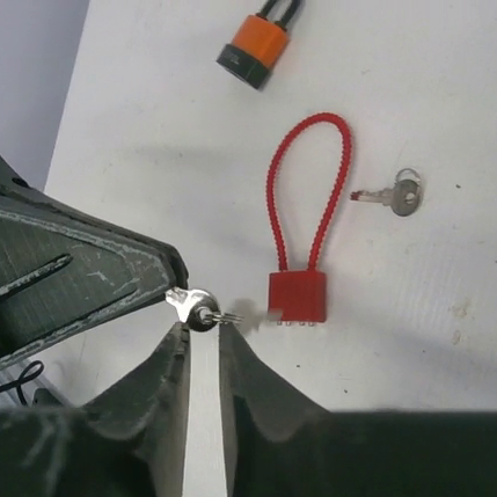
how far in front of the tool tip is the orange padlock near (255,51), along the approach About 0.248m.
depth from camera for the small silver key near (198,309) Looks like 0.149m.
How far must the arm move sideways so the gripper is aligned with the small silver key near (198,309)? From here, 0.002m left.
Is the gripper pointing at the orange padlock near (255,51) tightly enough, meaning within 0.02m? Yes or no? No
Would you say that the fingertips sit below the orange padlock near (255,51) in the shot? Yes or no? Yes.
